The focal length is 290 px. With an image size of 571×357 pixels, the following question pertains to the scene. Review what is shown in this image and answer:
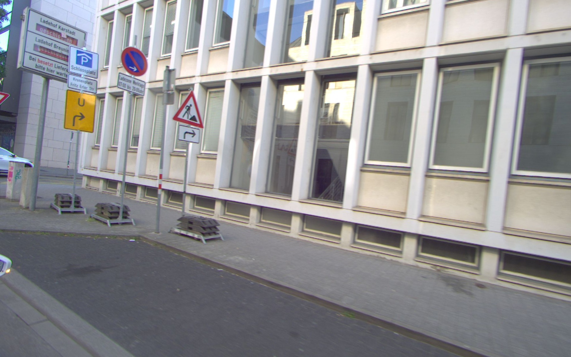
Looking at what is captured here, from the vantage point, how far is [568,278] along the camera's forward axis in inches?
188

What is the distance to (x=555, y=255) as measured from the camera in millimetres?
4555

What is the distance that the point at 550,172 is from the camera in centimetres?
489

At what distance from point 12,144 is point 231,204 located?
1146 inches

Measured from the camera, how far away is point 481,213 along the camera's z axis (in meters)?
5.28

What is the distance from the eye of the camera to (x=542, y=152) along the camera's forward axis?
499 cm

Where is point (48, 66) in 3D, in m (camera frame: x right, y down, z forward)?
(-5.34, -2.59, 6.57)

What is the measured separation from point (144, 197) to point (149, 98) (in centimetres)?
338

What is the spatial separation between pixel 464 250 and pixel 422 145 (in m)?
2.03

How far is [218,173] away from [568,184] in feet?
24.3

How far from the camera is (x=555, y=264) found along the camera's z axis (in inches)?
189

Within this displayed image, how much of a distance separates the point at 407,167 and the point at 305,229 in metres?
2.68

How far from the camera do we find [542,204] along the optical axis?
4840 millimetres

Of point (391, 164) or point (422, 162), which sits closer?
point (422, 162)

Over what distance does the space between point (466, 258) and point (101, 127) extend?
1290 cm

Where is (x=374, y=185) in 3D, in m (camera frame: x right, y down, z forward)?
(1.88, -0.03, 6.27)

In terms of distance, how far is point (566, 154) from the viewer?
15.9 ft

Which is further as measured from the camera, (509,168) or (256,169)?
(256,169)

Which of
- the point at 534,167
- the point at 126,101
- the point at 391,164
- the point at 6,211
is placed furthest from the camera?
the point at 126,101

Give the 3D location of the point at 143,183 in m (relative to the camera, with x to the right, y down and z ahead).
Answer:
(-4.92, -0.10, 10.09)

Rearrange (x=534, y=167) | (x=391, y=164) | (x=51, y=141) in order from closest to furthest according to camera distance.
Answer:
(x=534, y=167) → (x=391, y=164) → (x=51, y=141)

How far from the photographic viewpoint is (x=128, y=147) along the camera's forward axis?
1120 cm

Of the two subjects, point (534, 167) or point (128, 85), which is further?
point (128, 85)
